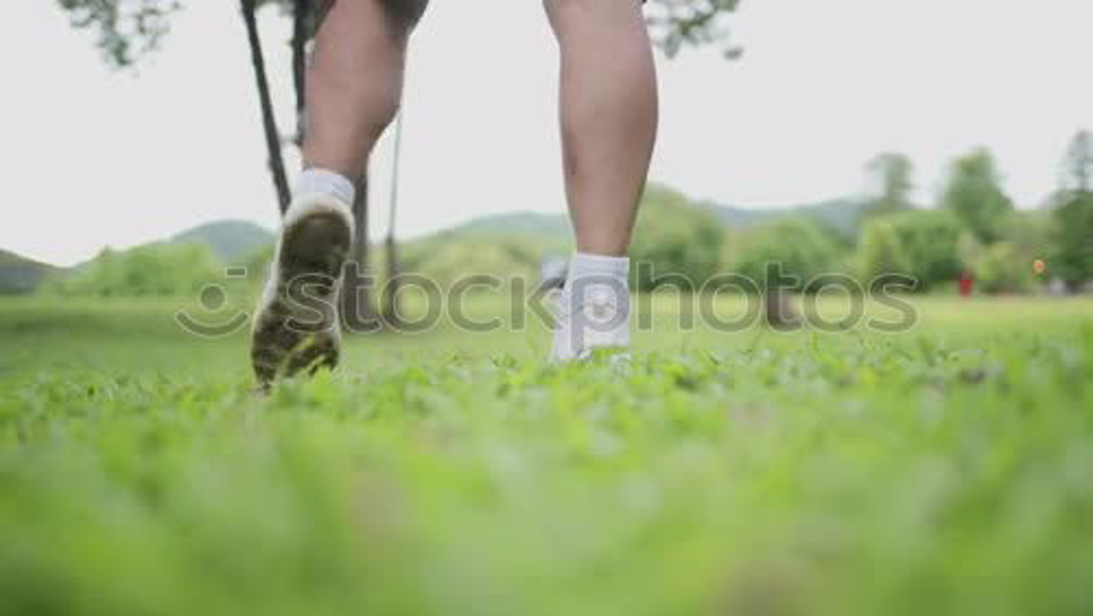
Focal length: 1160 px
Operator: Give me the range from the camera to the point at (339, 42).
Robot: Around 1.35 metres.
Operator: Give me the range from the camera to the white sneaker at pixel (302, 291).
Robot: Around 1.34 metres.
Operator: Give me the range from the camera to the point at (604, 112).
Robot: Around 1.32 metres.
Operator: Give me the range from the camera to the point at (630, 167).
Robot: Around 1.33 metres.
